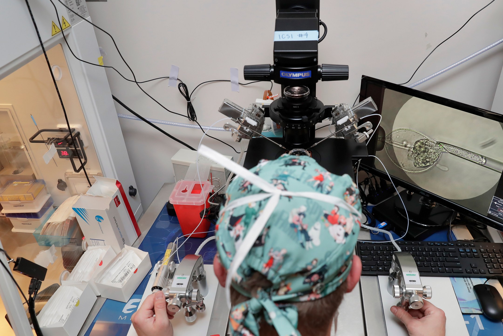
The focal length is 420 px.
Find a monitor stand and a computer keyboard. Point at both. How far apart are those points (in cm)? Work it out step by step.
Monitor stand: at (416, 213), depth ≈ 127.3 cm
Computer keyboard: at (440, 258), depth ≈ 111.9 cm
Gap in the image plane ≈ 10.5 cm
Depth gap = 127.3 - 111.9 = 15.4 cm
Straight-line distance = √(gap in the image plane² + depth gap²) = √(10.5² + 15.4²) = 18.6 cm
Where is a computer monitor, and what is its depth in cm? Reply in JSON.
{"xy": [457, 153], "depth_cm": 110.4}
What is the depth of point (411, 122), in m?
1.147
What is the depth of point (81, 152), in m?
1.275
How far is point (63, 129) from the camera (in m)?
1.212
